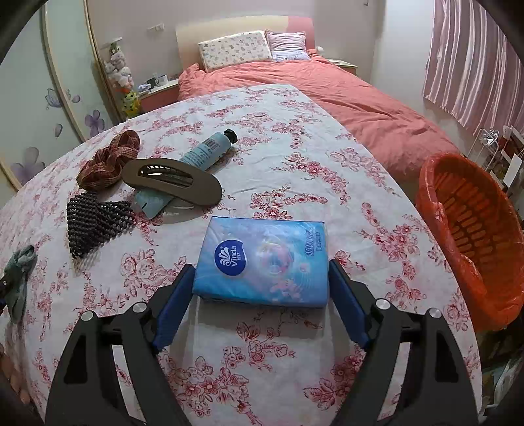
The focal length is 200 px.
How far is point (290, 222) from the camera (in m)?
0.119
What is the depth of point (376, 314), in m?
0.066
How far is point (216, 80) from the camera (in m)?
1.244
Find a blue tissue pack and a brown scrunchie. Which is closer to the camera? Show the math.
Blue tissue pack: at (250, 261), depth ≈ 10.5 cm
Brown scrunchie: at (101, 172), depth ≈ 16.3 cm
Compare the depths: 10.5 < 16.3
Answer: blue tissue pack
